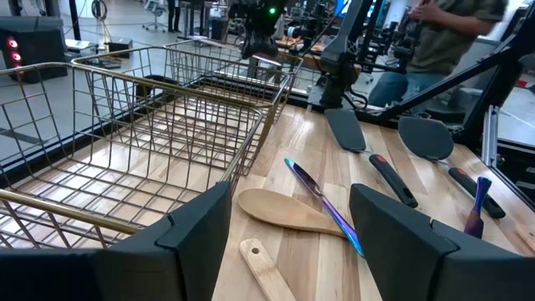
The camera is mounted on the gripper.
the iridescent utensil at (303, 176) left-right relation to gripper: right
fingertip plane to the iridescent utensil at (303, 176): 30.1 cm
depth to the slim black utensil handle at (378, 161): 48.0 cm
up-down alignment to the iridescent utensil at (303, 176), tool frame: down by 12.6 cm
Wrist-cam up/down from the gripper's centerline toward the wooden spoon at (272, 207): down
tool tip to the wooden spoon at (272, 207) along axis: 21.6 cm
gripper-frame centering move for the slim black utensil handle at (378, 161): right by 18.3 cm; down by 12.1 cm
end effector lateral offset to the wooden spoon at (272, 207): left by 0.7 cm
